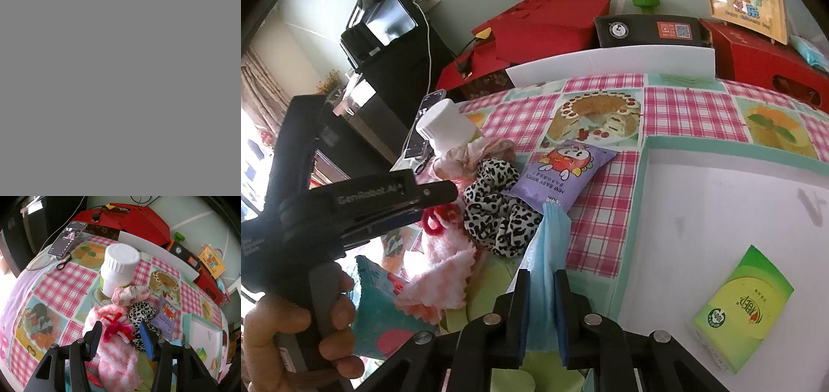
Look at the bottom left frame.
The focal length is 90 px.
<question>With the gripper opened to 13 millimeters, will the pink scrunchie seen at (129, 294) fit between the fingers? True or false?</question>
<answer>False.</answer>
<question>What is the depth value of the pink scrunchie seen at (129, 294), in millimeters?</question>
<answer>130 millimeters or so.</answer>
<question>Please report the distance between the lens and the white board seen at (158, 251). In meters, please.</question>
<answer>Roughly 0.316 meters from the viewpoint.</answer>
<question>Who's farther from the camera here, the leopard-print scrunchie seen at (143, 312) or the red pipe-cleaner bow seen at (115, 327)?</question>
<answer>The leopard-print scrunchie is the farther one.</answer>
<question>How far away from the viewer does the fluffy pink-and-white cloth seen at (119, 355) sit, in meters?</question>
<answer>0.119 meters.</answer>
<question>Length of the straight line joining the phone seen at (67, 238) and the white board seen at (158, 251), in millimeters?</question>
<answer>Best guess: 338 millimeters.</answer>
